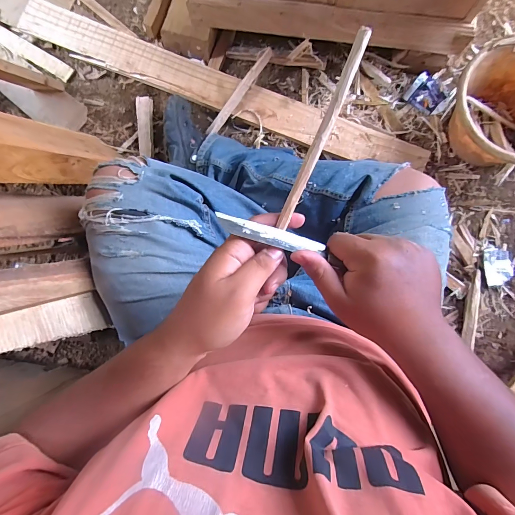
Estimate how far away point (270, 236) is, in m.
0.28
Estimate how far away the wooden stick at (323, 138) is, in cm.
26.3
